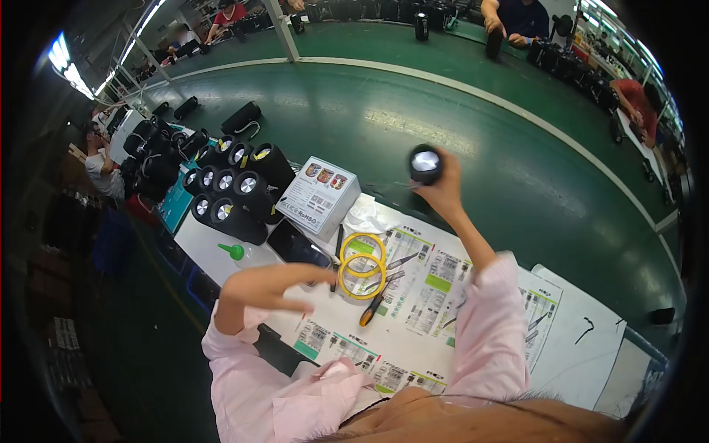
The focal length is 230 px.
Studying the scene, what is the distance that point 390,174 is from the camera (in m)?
0.529

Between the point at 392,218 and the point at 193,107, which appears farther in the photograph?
the point at 193,107

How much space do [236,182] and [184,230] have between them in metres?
0.369

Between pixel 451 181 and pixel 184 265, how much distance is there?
1.374 meters

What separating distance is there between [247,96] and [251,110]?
0.222 metres

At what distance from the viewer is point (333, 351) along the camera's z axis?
413mm

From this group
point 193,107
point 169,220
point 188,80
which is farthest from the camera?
point 188,80

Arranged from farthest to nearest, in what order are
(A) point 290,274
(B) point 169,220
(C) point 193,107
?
1. (C) point 193,107
2. (B) point 169,220
3. (A) point 290,274

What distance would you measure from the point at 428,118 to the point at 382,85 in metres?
0.220

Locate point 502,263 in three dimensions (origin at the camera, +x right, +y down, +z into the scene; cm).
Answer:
(25.0, 6.2, 31.0)

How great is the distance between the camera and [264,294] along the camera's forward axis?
251mm

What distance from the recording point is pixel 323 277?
28.8 centimetres

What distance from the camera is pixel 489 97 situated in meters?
0.586

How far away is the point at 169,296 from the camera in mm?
1205

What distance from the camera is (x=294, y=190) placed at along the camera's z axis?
0.466 metres

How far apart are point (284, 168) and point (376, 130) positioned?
0.283 m

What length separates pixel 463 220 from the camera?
35.1 cm

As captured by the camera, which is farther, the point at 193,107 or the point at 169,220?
the point at 193,107

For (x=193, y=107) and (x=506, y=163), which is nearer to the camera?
(x=506, y=163)

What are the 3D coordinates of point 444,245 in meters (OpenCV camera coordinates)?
(0.197, 0.040, 0.444)

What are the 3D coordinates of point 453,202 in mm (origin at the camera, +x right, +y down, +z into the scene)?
(177, -43, 361)

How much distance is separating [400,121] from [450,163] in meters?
0.296

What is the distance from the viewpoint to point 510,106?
558mm
